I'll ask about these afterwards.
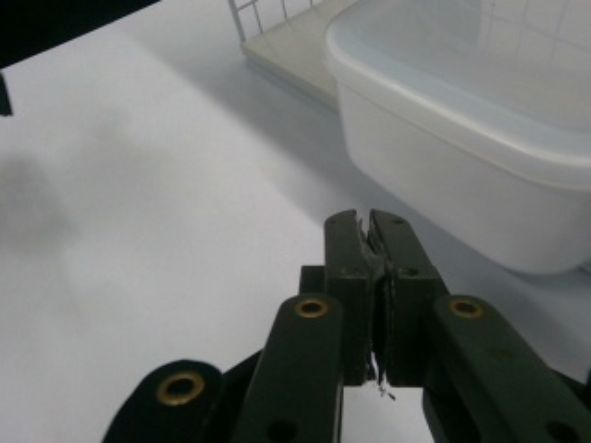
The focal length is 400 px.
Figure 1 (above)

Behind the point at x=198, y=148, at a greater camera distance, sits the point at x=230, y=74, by 0.05 metres.
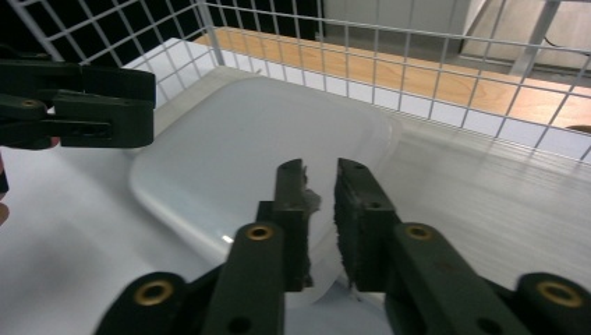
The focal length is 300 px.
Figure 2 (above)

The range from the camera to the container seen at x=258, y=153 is 0.17 metres.
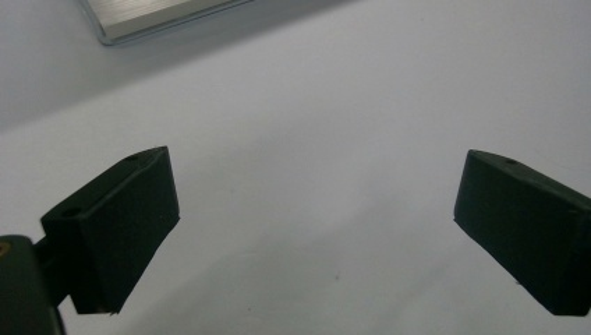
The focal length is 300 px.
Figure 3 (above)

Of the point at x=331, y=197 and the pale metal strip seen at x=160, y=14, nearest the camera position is the point at x=331, y=197.
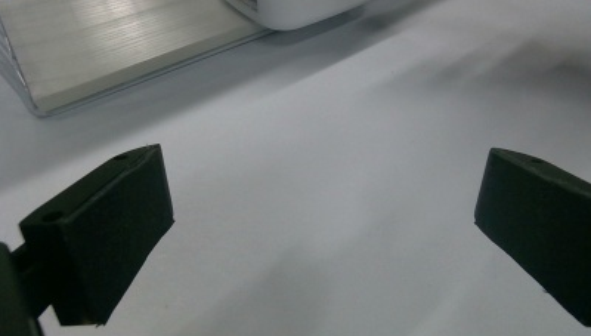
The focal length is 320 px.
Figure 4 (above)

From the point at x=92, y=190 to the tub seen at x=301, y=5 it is 0.20 metres.
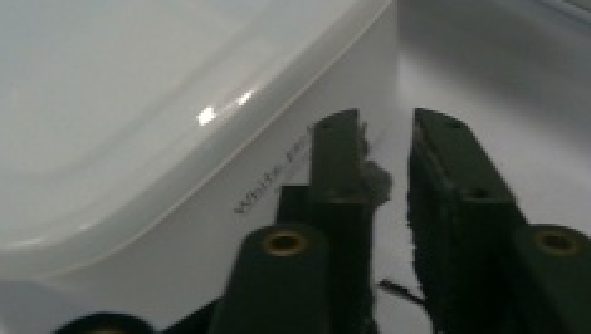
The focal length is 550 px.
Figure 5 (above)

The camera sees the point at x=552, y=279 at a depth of 0.06 metres.
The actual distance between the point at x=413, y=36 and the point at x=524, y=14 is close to 0.04 metres.
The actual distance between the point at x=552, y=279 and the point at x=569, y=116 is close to 0.11 metres.
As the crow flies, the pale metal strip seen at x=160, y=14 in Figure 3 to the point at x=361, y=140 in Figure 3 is 0.16 metres.
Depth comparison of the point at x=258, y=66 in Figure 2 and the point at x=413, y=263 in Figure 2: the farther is the point at x=258, y=66 in Figure 2.
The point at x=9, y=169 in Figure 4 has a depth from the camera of 0.17 metres.
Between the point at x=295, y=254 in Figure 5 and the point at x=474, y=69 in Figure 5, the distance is 0.12 metres.
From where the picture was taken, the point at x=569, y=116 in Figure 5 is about 0.15 metres away.
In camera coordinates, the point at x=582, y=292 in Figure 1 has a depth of 0.15 metres.
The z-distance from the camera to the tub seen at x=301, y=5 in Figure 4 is 0.22 metres.
